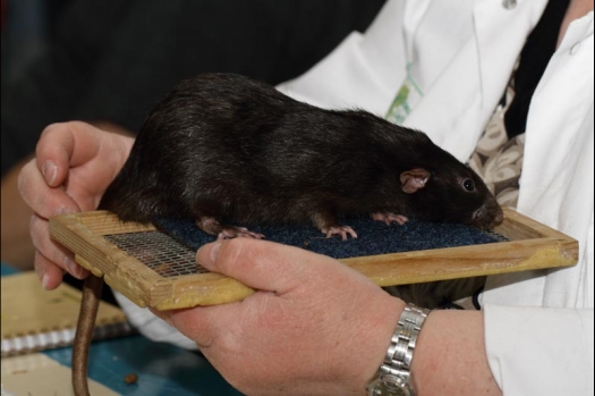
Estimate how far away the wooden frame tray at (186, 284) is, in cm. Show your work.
Opposite edges: (75, 261), (577, 254)
True size ≈ 24.8 cm
Size in pixels = √((577 − 75)² + (261 − 254)²) = 502 px
Focal length ≈ 2490 px
Distance from the camera = focal length × true size ÷ size in pixels = 2490 × 24.8 ÷ 502 = 123.0 cm
